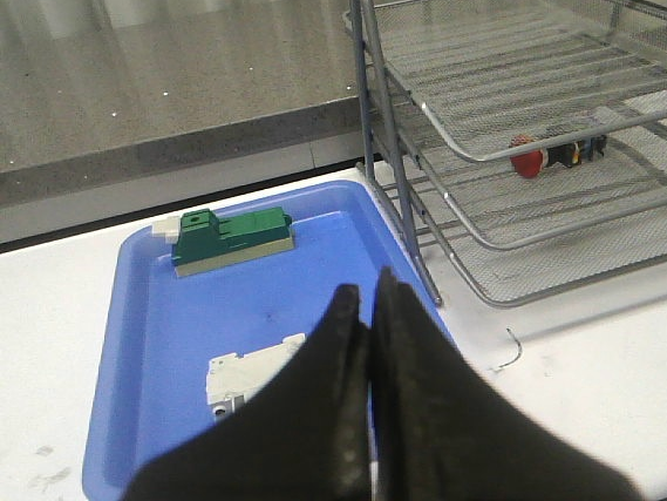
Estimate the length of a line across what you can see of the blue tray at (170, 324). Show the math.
True size ≈ 27.3 cm
Edges: (98, 379), (391, 233)
Size in pixels = √((391 − 98)² + (379 − 233)²) = 327 px
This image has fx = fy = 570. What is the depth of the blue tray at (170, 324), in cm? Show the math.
Depth = focal length × true size ÷ size in pixels = 570 × 27.3 ÷ 327 = 47.6 cm
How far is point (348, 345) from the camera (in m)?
0.094
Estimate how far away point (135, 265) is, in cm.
57.4
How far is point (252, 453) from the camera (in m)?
0.063
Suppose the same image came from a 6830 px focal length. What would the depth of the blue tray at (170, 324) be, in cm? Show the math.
Depth = focal length × true size ÷ size in pixels = 6830 × 27.3 ÷ 327 = 570.2 cm
